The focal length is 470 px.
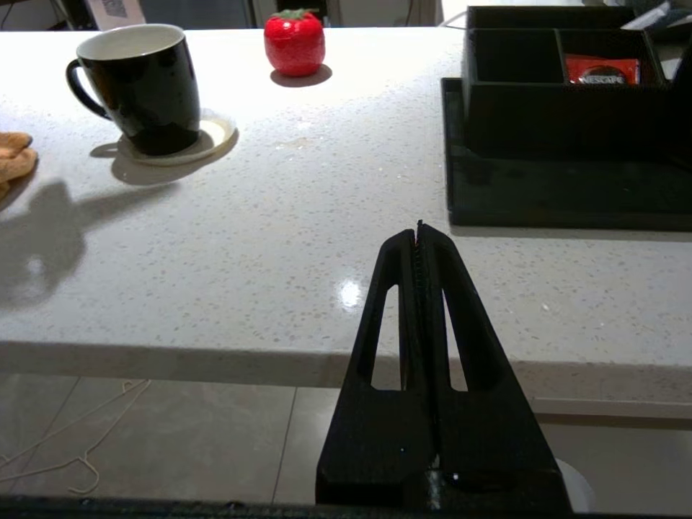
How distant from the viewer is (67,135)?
1.628 feet

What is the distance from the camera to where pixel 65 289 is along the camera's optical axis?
0.324 meters

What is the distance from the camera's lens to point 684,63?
349mm

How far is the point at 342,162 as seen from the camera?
1.350ft

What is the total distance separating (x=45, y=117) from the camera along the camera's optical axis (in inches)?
20.96

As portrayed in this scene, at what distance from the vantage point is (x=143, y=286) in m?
0.319

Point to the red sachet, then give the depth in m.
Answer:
(601, 71), 0.386 m

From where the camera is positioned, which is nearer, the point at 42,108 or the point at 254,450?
the point at 42,108

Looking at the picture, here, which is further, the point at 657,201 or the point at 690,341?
the point at 657,201

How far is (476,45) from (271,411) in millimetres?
945

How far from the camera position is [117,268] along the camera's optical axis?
0.335 m

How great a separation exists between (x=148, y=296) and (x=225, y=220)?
85 mm

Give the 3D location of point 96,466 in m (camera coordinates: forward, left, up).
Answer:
(1.075, 0.565, -0.471)

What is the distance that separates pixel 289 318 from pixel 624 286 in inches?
8.29

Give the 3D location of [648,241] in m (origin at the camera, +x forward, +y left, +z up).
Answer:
(0.301, -0.210, 0.013)

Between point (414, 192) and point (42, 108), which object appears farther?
point (42, 108)

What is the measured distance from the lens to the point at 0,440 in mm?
1150

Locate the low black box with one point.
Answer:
(550, 101)

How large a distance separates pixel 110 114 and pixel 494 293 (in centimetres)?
37.0
